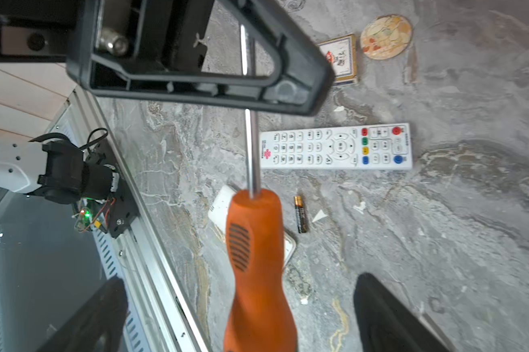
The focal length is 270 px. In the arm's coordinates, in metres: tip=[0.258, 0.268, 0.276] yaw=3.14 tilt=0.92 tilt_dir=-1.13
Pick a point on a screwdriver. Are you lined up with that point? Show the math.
Screwdriver: at (259, 340)
Going straight down, the gripper lands at: (240, 289)
Offset right in the image ≈ 0.003 m
Offset up in the image ≈ -0.016 m
Image right, in the arm's axes = (cos(yaw), sin(yaw)) = (cos(3.14), sin(3.14)) = (-1.000, 0.002)
Image up, in the arm's axes = (-sin(yaw), cos(yaw)) = (-0.002, -1.000)
Move = offset right · image right + offset up · image up = 0.003 · (-1.000, 0.002) + (-0.016) · (-0.002, -1.000) = (-0.003, 0.016) m
Goal = tip + move = (0.258, 0.268) + (-0.003, 0.016) = (0.255, 0.284) m
Distance to move = √((-0.003)² + 0.016²) = 0.016 m
Lined up (within 0.02 m)? 0.016 < 0.02, so yes
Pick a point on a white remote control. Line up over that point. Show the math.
White remote control: at (364, 146)
Going straight down, the gripper lands at: (240, 289)
Offset right in the image ≈ 0.038 m
Offset up in the image ≈ 0.109 m
Image right, in the arm's axes = (cos(yaw), sin(yaw)) = (cos(3.14), sin(3.14)) = (-1.000, 0.002)
Image up, in the arm's axes = (-sin(yaw), cos(yaw)) = (-0.002, -1.000)
Move = offset right · image right + offset up · image up = 0.038 · (-1.000, 0.002) + 0.109 · (-0.002, -1.000) = (-0.038, -0.109) m
Goal = tip + move = (0.258, 0.268) + (-0.038, -0.109) = (0.220, 0.159) m
Distance to move = √((-0.038)² + (-0.109)²) = 0.115 m
Already lined up (within 0.02 m)? 0.115 ≥ 0.02, so no
